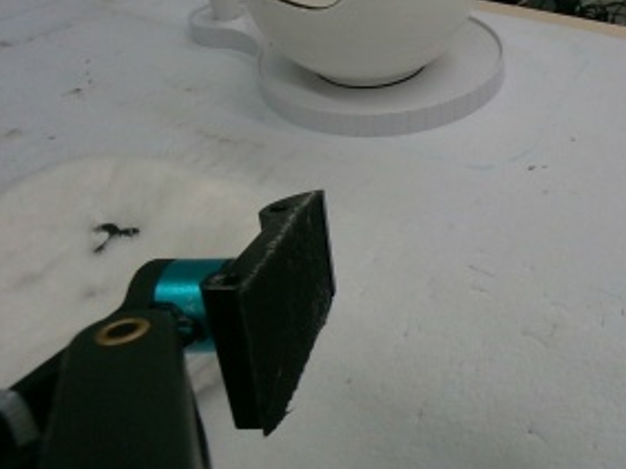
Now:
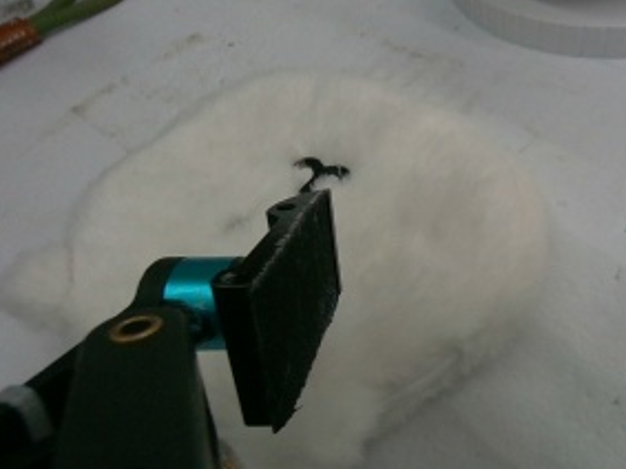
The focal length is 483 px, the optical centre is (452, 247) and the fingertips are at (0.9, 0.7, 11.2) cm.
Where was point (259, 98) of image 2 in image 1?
[63, 178]
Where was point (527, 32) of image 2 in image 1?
[317, 119]
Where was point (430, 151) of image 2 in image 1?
[206, 210]
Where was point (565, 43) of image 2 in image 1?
[345, 126]
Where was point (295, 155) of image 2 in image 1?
[92, 223]
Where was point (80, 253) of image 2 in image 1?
out of view
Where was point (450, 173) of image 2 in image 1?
[219, 224]
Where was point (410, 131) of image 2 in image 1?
[191, 196]
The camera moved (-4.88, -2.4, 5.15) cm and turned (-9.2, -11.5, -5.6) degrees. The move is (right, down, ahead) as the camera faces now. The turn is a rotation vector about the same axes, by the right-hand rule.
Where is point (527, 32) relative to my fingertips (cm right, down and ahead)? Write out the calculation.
In image 1: (317, 119)
Lens distortion: small
Corrected for the turn = (317, 119) rotated by (9.2, 11.5, 5.6) degrees = (430, 29)
Parallax in x = 430 - 527 = -97 px
Pixels from centre = 430 - 452 = -22 px
Depth = (focal length * move right - pixels from centre * move ahead) / parallax = (483 * (-4.88) - (-22) * 5.15) / (-97) = (-2357.04 - (-113.3)) / (-97) = -2243.74 / (-97) = 23.1 cm
Right of the camera = (x - centre x) * depth / focal length = (527 - 452) * 23.1 / 483 = 3.6 cm
Down from the camera = (y - centre y) * depth / focal length = (32 - 247) * 23.1 / 483 = -10.3 cm
Offset = (right, down, depth) - fingertips = (3.6, -10.3, 23.1) - (0.9, 0.7, 11.2) = (2.7, -11.0, 11.9) cm
Would the fingertips close on that exact spot? no
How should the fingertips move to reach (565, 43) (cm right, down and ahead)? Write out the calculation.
In image 1: (345, 126)
Lens distortion: small
Corrected for the turn = (345, 126) rotated by (9.2, 11.5, 5.6) degrees = (457, 37)
Parallax in x = 457 - 565 = -108 px
Pixels from centre = 457 - 452 = 5 px
Depth = (focal length * move right - pixels from centre * move ahead) / parallax = (483 * (-4.88) - 5 * 5.15) / (-108) = (-2357.04 - 25.75) / (-108) = -2382.79 / (-108) = 22.1 cm
Right of the camera = (x - centre x) * depth / focal length = (565 - 452) * 22.1 / 483 = 5.2 cm
Down from the camera = (y - centre y) * depth / focal length = (43 - 247) * 22.1 / 483 = -9.3 cm
Offset = (right, down, depth) - fingertips = (5.2, -9.3, 22.1) - (0.9, 0.7, 11.2) = (4.3, -10.0, 10.9) cm
Would the fingertips close on that exact spot? no
